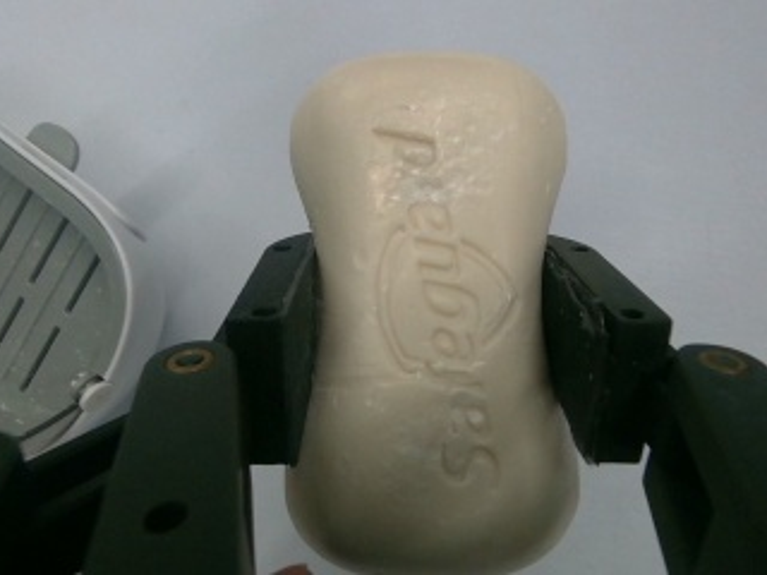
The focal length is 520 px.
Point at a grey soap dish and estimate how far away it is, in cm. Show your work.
Pixel: (20, 281)
Opposite edges: (23, 142), (23, 444)
Size in pixels = 444 - 142 = 302 px
Physical size ~ 9.2 cm
Distance from the camera = focal length * physical size / size in pixels = 520 * 9.2 / 302 = 15.8 cm
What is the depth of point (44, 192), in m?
0.159
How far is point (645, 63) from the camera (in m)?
0.207
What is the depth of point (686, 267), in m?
0.194
